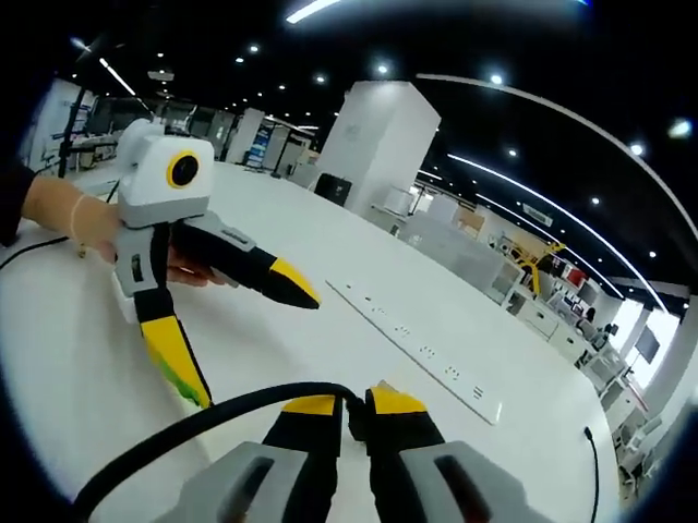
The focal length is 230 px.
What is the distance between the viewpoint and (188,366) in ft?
0.297

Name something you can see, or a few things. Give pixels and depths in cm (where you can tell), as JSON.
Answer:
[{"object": "black data cable", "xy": [185, 434]}, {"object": "white power strip", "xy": [414, 343], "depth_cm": 27.7}]

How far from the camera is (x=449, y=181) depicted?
5.018 m

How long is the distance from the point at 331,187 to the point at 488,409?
2.592 metres

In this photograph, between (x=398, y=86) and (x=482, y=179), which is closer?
(x=398, y=86)

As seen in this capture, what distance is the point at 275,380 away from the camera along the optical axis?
0.156 meters

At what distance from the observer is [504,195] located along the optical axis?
422.2 cm

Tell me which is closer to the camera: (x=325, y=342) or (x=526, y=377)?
(x=325, y=342)

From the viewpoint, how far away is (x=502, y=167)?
144.21 inches

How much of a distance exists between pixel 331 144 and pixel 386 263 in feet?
10.081

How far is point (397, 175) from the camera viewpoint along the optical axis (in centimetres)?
296.6

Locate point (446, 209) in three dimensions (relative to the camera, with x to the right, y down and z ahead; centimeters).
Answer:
(93.7, -66.1, 207.6)

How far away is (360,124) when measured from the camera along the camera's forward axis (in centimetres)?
260.4

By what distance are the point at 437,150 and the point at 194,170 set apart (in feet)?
18.768

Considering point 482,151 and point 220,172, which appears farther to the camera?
point 482,151

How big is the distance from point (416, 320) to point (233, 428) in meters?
0.289

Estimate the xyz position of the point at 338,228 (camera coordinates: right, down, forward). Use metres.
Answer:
(-0.039, -0.145, 0.684)

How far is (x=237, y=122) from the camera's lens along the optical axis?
18.694 feet
